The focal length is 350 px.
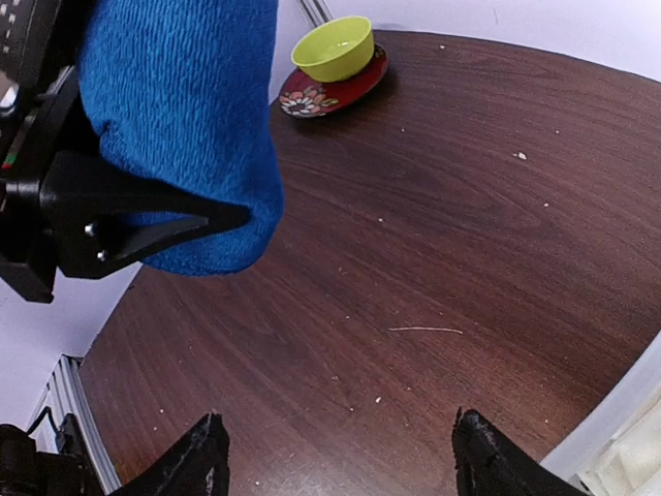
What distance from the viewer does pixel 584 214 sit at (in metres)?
0.228

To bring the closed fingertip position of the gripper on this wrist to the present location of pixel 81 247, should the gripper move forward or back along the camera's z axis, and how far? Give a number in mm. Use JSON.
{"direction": "forward", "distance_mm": 21}

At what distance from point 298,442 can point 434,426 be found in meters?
0.105

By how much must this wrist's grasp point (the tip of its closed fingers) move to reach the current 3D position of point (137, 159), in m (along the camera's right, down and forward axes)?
(-0.062, -0.081, 0.001)

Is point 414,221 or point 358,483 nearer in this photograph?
point 358,483

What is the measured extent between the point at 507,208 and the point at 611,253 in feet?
0.308

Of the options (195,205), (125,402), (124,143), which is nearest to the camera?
(124,143)

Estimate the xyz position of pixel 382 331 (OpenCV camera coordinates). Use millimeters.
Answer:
(36, 65, 260)

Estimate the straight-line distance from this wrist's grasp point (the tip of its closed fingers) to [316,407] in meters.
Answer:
0.175

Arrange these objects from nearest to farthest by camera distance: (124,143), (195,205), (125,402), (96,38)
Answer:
(96,38) < (124,143) < (195,205) < (125,402)

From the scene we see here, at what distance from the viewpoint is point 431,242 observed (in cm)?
27.7

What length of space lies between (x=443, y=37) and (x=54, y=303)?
690 millimetres

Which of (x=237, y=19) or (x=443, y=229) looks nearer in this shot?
(x=237, y=19)

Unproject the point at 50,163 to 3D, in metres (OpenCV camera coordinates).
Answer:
(-0.091, -0.026, 0.084)

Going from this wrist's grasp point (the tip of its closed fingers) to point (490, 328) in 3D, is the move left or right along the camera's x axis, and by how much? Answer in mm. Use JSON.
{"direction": "right", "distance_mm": 107}

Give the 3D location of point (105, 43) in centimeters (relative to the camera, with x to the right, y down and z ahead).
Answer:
(-5.8, -5.1, 6.5)

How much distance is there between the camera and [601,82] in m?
0.268

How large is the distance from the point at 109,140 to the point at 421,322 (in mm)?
228

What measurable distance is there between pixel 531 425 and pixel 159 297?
408mm

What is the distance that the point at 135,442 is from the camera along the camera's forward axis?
307mm

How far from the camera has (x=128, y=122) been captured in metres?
0.081

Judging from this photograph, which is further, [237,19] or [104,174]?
[104,174]

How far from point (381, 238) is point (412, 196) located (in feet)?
0.155

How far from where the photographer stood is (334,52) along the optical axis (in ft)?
1.429

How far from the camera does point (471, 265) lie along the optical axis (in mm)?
254

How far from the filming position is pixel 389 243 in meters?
0.293

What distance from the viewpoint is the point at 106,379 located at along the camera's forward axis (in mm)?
373
